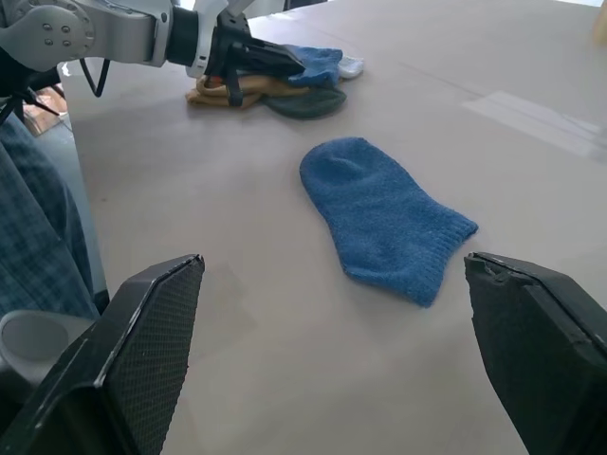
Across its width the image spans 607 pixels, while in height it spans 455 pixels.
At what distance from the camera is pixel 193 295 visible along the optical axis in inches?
3.72

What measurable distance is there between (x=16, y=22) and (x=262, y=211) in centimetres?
24.6

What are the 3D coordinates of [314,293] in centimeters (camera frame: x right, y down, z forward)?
(1.0, 3.8, 21.6)

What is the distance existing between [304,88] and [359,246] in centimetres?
23.2

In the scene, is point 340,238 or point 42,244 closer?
point 340,238

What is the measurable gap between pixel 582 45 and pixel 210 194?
50.6cm

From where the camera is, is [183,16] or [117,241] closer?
[117,241]

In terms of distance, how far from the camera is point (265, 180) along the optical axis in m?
0.304

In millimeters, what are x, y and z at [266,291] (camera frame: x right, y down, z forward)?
(-18, 37, 220)

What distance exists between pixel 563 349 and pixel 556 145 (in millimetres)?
313

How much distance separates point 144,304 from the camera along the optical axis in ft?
0.225

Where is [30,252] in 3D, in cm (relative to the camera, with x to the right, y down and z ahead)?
(-50.1, 4.6, 69.5)

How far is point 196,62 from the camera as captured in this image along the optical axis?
0.360 metres

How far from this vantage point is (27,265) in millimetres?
692

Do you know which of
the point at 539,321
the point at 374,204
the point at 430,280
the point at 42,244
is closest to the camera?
the point at 539,321

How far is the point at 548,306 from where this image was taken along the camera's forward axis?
0.068 metres

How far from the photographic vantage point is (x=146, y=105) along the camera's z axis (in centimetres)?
43.7

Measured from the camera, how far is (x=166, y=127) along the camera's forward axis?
0.392m

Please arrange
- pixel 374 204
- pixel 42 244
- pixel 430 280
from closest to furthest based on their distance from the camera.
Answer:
pixel 430 280 < pixel 374 204 < pixel 42 244

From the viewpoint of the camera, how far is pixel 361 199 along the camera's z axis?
10.50 inches

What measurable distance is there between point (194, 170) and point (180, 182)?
1.9cm

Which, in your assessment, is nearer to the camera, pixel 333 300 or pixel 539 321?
pixel 539 321

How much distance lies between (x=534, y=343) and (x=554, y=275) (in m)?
0.015
